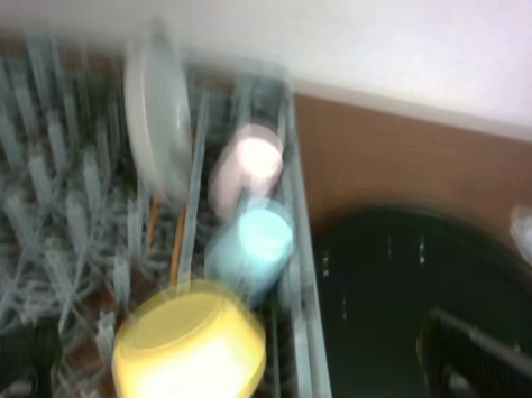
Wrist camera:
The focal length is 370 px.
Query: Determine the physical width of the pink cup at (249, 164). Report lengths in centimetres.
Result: 7.0
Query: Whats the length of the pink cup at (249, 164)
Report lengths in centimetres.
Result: 11.7
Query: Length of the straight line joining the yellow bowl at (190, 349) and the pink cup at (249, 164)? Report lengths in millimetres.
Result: 201
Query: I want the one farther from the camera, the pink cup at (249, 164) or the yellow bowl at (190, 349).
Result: pink cup
